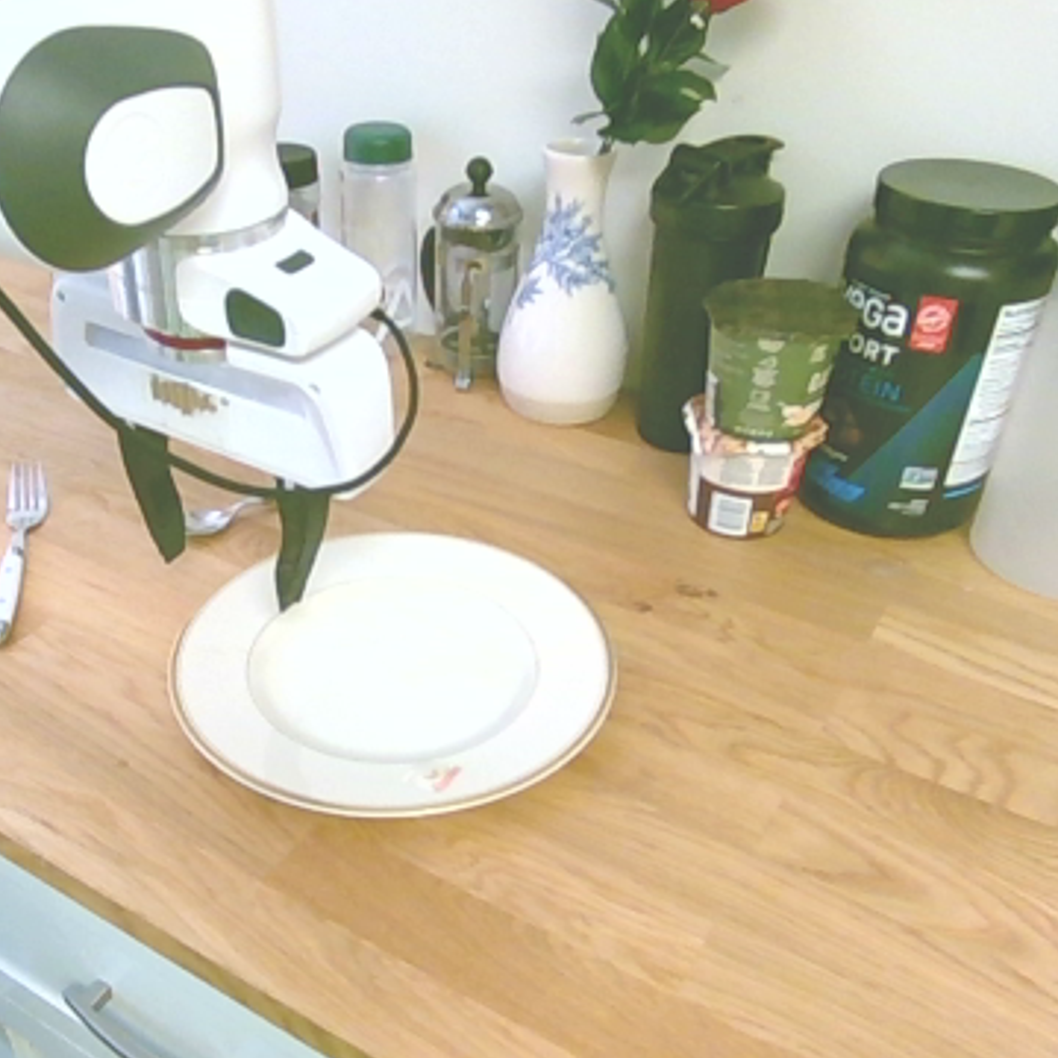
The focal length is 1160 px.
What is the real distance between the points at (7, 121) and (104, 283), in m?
0.186
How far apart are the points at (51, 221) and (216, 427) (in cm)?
18.0
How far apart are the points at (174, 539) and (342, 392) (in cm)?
19.4
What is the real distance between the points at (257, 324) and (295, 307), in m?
0.020
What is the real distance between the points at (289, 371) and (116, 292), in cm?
9.1
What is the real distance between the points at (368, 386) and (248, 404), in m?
0.064
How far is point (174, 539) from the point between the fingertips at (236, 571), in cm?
4.2
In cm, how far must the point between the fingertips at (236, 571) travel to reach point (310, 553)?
6.1
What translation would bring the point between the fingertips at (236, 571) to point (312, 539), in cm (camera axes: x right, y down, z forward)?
4.8, -1.5, -4.6
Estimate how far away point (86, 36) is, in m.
0.397
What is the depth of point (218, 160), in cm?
45.9
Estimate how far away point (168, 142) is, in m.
0.431
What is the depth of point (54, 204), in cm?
40.9
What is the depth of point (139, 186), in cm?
42.7
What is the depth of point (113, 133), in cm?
40.8
